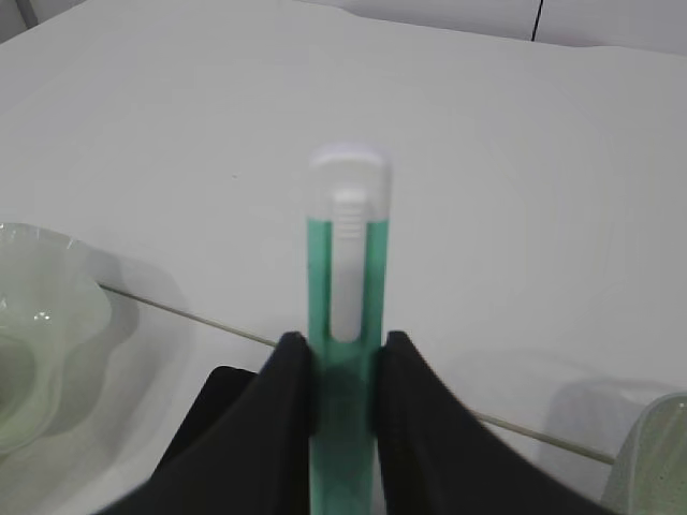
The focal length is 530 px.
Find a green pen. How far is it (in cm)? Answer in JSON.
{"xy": [349, 181], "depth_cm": 8.8}
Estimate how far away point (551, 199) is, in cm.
48.2
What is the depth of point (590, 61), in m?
0.669
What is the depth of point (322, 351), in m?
0.102
